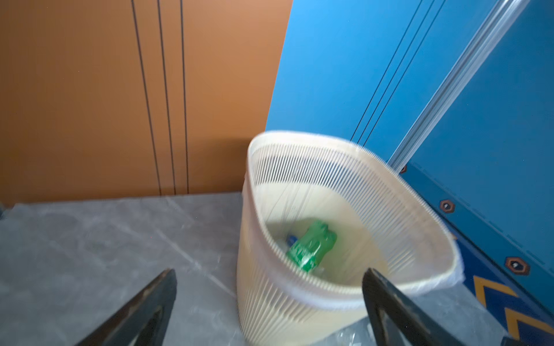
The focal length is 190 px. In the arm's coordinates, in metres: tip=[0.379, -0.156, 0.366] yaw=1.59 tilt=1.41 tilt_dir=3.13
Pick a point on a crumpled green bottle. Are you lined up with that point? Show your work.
Crumpled green bottle: pixel (311, 245)
Going straight down, the gripper lands: below the image
Error right in the image ≈ 0.148 m
Error up in the image ≈ 0.190 m
Image right, in the arm's axes = (cos(yaw), sin(yaw)) = (cos(1.59), sin(1.59)) = (-0.019, 1.000)
Image up, in the arm's axes = (-sin(yaw), cos(yaw)) = (-1.000, -0.019)
Move = error right × image right + error up × image up = 0.148 × (-0.019, 1.000) + 0.190 × (-1.000, -0.019) = (-0.193, 0.144) m
Goal = tip + move = (0.379, -0.156) + (-0.193, 0.144) = (0.186, -0.012) m
Distance to move = √((-0.193)² + 0.144²) = 0.241 m
Lined up (within 0.02 m)? 0.241 ≥ 0.02, so no
